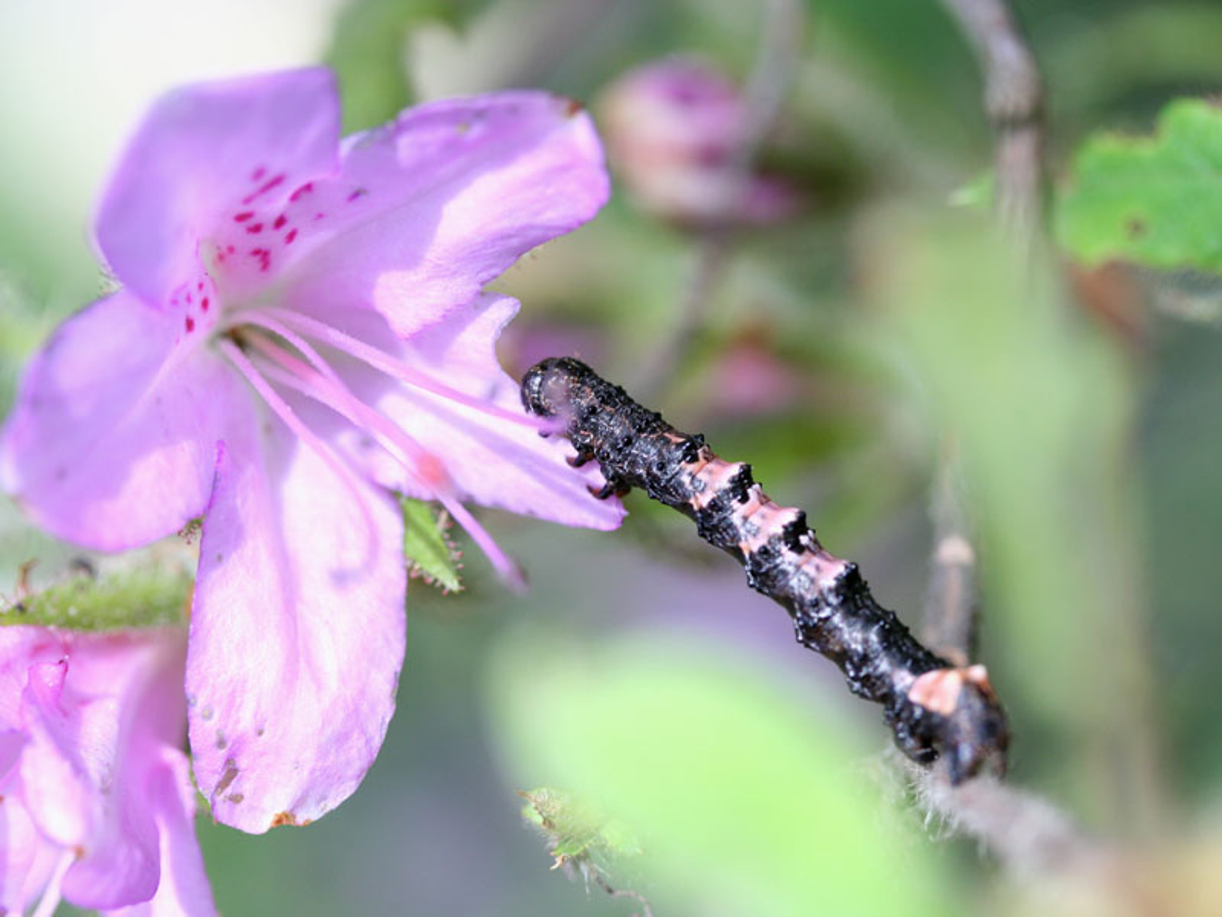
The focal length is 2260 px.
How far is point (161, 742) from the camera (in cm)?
11.9
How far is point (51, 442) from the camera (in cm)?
10.1
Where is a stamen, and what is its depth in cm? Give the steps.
Location: (394, 367)
Edges: (242, 312), (556, 431)
Size in the image = sqrt((556 - 242)**2 + (431 - 312)**2) = 336 px
Real size ~ 1.8 cm
Depth = focal length * real size / size in the image = 2260 * 1.8 / 336 = 12.1 cm
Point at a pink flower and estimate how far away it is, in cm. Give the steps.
Location: (688, 147)
Edges: (620, 77), (759, 222)
Size in the image = sqrt((759 - 620)**2 + (222 - 77)**2) = 201 px
Real size ~ 1.5 cm
Depth = focal length * real size / size in the image = 2260 * 1.5 / 201 = 16.9 cm
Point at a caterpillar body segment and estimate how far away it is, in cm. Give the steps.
Location: (779, 564)
Edges: (541, 362), (1004, 761)
Size in the image = sqrt((1004 - 541)**2 + (761 - 362)**2) = 611 px
Real size ~ 3.0 cm
Depth = focal length * real size / size in the image = 2260 * 3.0 / 611 = 11.1 cm
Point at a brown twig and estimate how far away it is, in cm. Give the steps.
Location: (950, 570)
Edges: (949, 447), (953, 662)
Size in the image = sqrt((953 - 949)**2 + (662 - 447)**2) = 215 px
Real size ~ 1.2 cm
Depth = focal length * real size / size in the image = 2260 * 1.2 / 215 = 12.6 cm
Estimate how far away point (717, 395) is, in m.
0.164
